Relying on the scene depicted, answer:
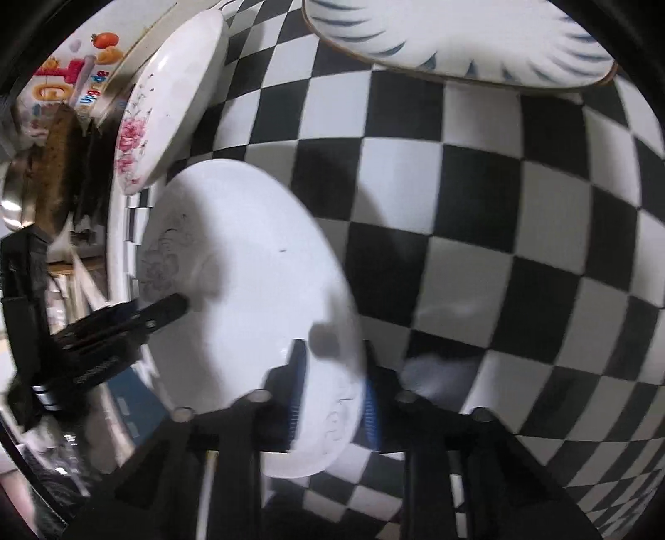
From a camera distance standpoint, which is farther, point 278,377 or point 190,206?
point 190,206

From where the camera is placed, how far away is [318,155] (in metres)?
0.117

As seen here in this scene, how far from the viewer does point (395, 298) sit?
11.3cm

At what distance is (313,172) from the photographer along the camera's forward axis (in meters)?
0.120

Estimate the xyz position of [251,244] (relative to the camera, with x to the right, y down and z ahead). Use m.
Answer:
(-0.047, -0.023, 0.144)

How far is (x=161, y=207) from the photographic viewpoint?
0.150m

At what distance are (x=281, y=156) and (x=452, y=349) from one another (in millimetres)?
131

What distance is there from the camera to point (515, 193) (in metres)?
0.081

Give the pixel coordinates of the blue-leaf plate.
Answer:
(457, 37)

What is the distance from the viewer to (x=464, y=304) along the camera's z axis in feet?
0.325

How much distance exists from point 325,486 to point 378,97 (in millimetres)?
259

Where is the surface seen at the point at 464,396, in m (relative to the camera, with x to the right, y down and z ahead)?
(0.064, 0.054, 0.104)

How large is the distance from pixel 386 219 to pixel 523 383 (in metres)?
0.102

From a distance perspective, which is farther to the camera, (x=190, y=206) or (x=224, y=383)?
(x=224, y=383)

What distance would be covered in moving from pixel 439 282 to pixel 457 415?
0.055m

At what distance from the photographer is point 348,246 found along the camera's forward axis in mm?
118

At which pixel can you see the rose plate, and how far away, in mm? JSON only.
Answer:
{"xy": [166, 99], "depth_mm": 184}

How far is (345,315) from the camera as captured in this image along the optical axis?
0.096m

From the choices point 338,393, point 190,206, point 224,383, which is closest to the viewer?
point 338,393
